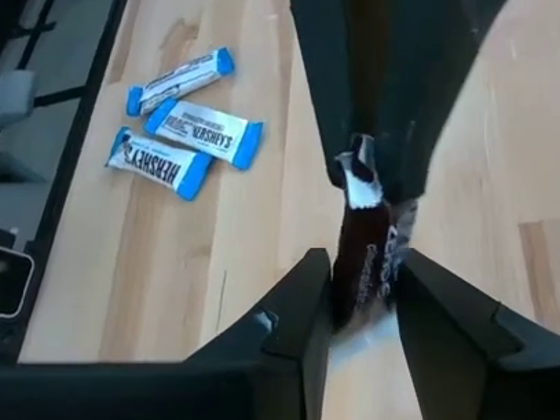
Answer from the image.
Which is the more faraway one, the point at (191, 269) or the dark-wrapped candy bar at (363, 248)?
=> The point at (191, 269).
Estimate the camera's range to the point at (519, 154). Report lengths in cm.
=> 22.1 cm.
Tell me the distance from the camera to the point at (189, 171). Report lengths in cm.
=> 30.6 cm.
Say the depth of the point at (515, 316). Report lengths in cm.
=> 7.0 cm.
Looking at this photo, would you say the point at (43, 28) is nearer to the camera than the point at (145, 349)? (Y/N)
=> N.
